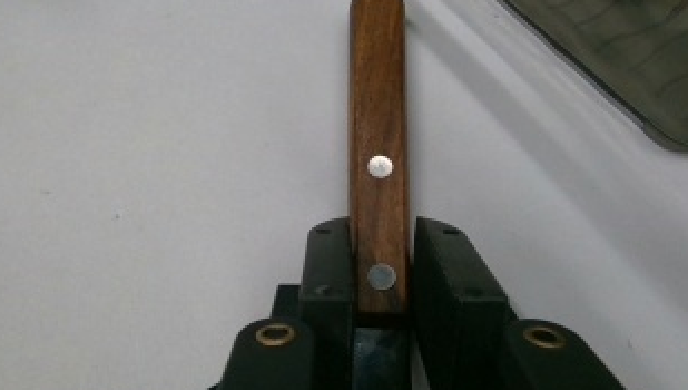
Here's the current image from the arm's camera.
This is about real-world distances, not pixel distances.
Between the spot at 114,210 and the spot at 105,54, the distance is two inches.
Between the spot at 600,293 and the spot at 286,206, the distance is three inches.
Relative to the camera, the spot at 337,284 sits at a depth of three inches.
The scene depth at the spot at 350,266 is three inches.
